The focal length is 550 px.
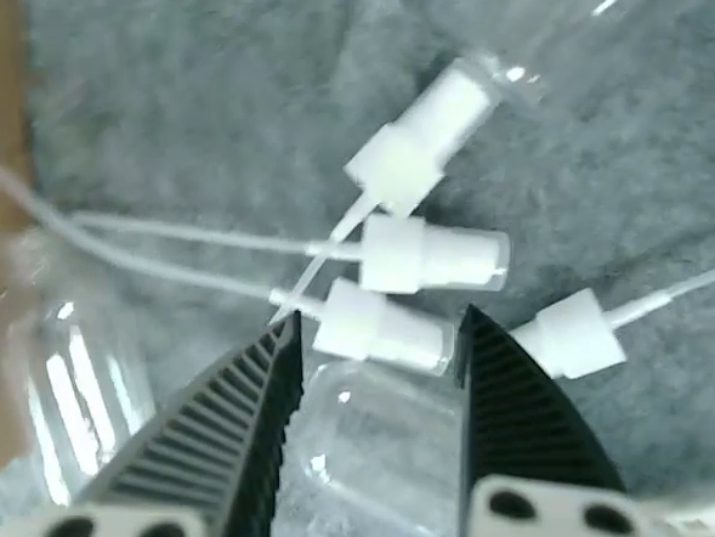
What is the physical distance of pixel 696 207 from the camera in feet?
0.515

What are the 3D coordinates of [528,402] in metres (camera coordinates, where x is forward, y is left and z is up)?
(0.097, -0.030, -0.024)

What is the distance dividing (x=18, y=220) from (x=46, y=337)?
0.044 meters

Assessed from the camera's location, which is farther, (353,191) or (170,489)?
(353,191)

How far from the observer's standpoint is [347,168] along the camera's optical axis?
0.502ft

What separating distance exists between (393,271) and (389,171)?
0.099 ft

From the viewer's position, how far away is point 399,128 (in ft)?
0.500

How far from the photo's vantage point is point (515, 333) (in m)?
0.172

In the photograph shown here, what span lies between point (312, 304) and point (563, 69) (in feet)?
0.336

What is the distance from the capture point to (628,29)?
145 millimetres

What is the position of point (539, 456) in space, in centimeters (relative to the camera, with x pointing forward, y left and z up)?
(8.5, -2.8, -2.9)

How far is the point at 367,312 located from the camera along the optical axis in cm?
17.9

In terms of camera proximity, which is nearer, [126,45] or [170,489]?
[170,489]

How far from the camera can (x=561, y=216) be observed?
0.163 meters

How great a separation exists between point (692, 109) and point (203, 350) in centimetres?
17.0

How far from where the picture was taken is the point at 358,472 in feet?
0.662

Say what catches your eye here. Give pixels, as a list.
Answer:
- clear bottle (369,446)

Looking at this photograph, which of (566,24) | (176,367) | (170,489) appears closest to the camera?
(170,489)
